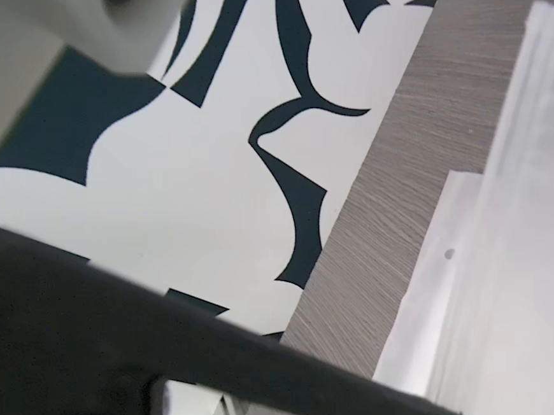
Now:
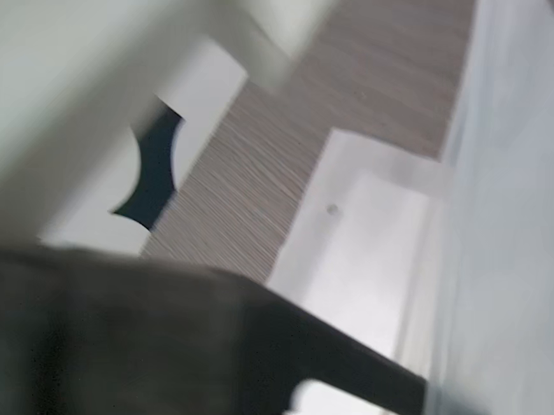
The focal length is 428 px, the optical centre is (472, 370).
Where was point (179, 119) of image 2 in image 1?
[324, 190]
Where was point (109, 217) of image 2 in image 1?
[274, 281]
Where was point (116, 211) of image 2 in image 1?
[279, 275]
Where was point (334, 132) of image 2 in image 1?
[450, 175]
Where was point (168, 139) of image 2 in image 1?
[315, 210]
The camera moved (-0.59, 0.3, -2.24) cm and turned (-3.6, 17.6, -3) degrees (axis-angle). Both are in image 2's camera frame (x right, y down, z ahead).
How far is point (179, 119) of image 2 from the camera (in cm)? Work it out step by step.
Same point in image 1: (324, 190)
Lens distortion: small, but non-square pixels can throw off triangulation
Depth by eye ≈ 41.6 cm
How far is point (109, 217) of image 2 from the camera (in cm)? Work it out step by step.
Same point in image 1: (274, 281)
Lens distortion: small, but non-square pixels can throw off triangulation
Depth by eye ≈ 41.9 cm
